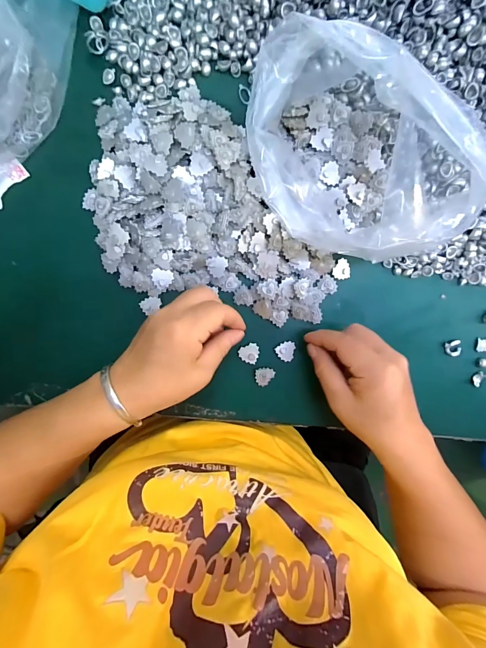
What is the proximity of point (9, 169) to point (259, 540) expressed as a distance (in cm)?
37.2

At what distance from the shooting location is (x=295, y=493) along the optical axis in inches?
10.17

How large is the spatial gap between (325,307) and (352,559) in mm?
207

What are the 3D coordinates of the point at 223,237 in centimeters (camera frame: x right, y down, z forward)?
(-1.8, -7.7, 29.9)

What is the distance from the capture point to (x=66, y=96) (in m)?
0.303

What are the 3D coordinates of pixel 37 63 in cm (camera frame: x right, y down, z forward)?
(-17.7, -22.4, 29.1)

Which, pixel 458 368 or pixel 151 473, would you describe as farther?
pixel 458 368

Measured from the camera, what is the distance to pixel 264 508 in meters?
0.243

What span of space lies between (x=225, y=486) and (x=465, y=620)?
0.631 ft

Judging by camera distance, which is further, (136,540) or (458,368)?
(458,368)

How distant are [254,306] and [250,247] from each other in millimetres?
59

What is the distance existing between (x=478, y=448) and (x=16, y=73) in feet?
4.559

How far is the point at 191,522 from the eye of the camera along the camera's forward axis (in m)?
0.224

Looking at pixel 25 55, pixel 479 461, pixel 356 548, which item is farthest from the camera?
pixel 479 461

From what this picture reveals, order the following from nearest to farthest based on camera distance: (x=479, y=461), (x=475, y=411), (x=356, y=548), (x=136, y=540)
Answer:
(x=136, y=540), (x=356, y=548), (x=475, y=411), (x=479, y=461)

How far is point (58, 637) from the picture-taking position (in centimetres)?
14.9

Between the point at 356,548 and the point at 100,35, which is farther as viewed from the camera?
the point at 100,35

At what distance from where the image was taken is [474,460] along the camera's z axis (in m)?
1.102

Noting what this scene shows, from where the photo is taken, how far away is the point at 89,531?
205 mm

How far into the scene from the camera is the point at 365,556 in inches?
8.80

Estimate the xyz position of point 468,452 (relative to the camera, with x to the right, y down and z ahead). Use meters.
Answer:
(0.743, 0.425, 1.110)

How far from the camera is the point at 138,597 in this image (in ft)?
0.575

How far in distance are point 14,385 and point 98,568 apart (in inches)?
8.68
